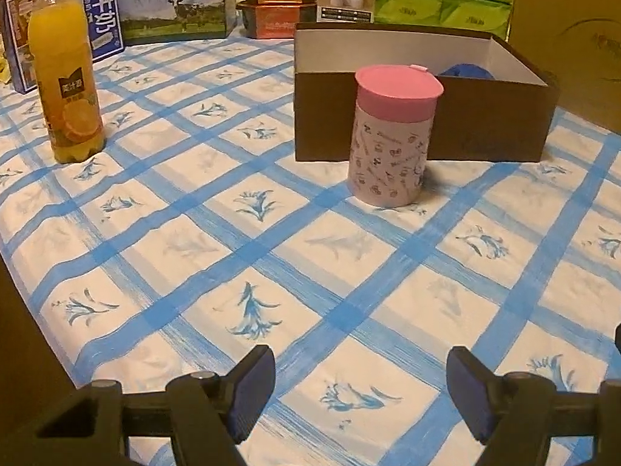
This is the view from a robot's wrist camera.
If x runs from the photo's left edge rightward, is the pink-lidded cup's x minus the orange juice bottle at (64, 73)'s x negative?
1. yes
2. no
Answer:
2
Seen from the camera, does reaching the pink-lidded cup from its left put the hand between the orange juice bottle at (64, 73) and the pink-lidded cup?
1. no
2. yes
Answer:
2
